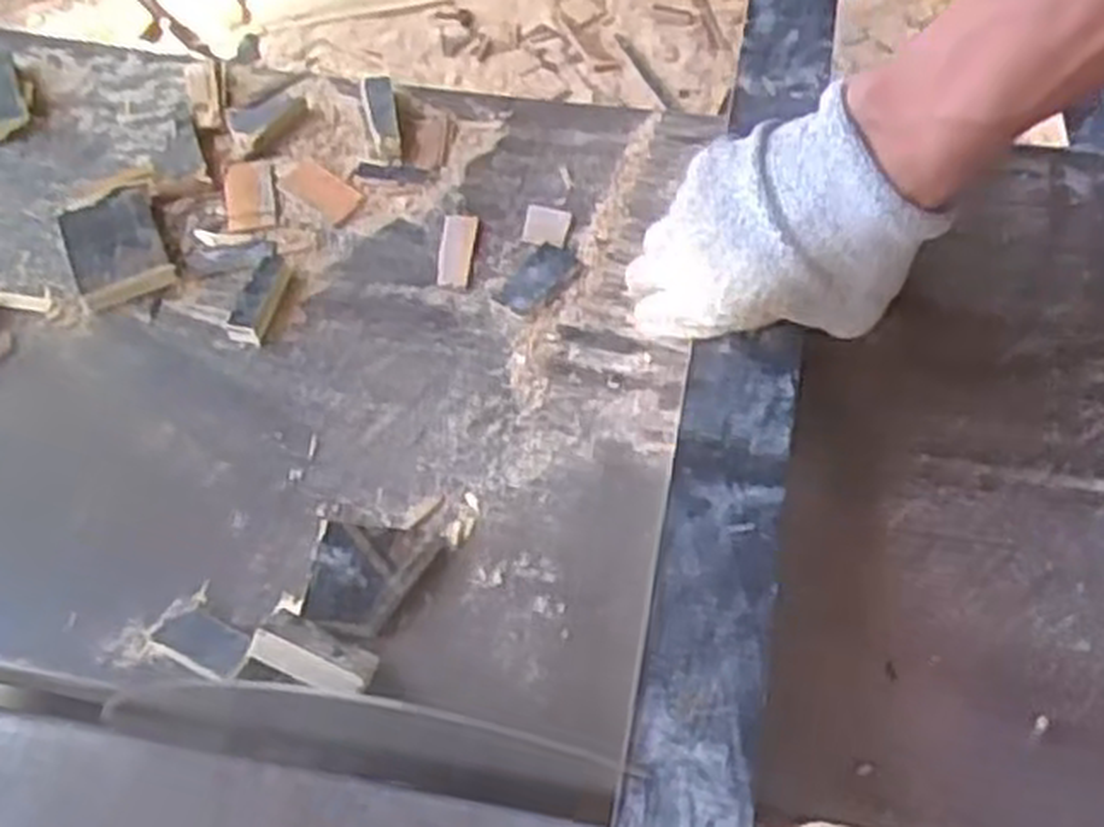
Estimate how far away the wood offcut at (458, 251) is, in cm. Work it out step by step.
Opposite edges: (463, 215), (449, 287)
Actual size ≈ 3.8 cm
Apparent size = √((463 − 449)² + (287 − 215)²) = 73 px
Focal length ≈ 1160 px
Distance from the camera = focal length × actual size ÷ apparent size = 1160 × 3.8 ÷ 73 = 60.4 cm
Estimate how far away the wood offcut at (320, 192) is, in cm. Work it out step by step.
Opposite edges: (288, 166), (353, 214)
Actual size ≈ 4.4 cm
Apparent size = √((353 − 288)² + (214 − 166)²) = 81 px
Distance from the camera = focal length × actual size ÷ apparent size = 1160 × 4.4 ÷ 81 = 63.0 cm
